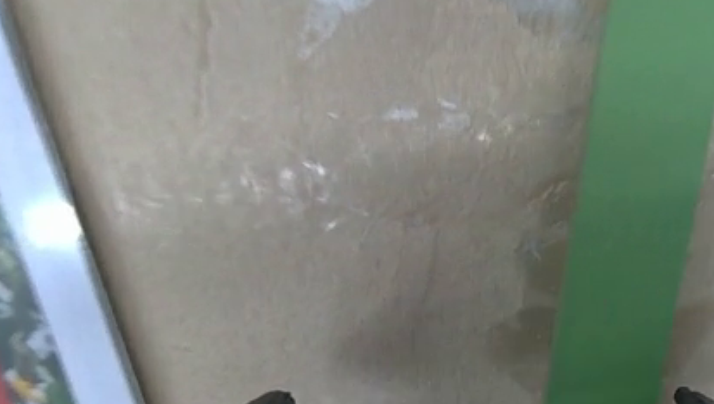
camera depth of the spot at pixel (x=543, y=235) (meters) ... 0.150
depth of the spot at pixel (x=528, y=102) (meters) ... 0.146
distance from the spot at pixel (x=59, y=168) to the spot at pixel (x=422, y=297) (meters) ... 0.081
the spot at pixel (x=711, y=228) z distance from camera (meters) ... 0.141
